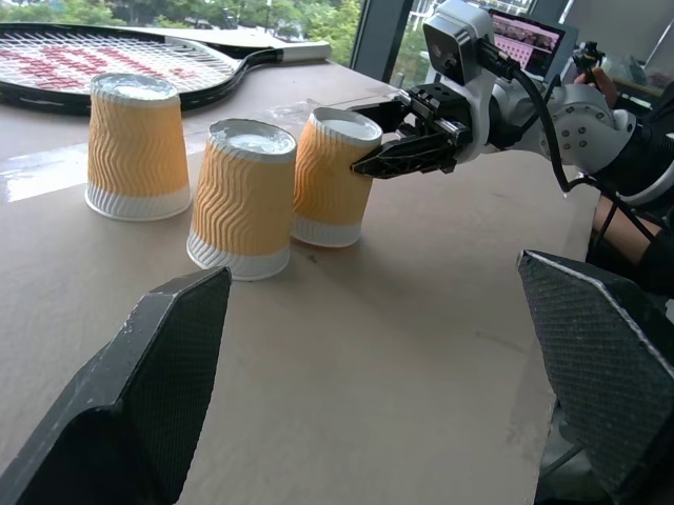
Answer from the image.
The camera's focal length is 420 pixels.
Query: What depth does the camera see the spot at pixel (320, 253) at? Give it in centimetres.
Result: 33.1 centimetres
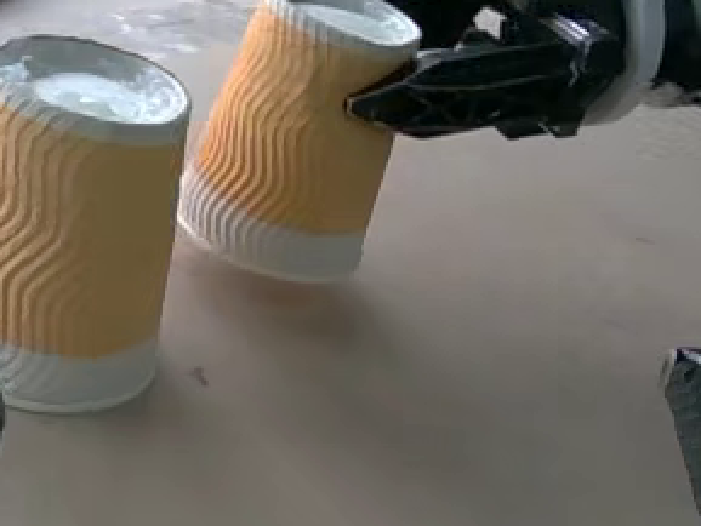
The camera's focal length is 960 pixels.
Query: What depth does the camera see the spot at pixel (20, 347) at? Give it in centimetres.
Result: 25.9 centimetres
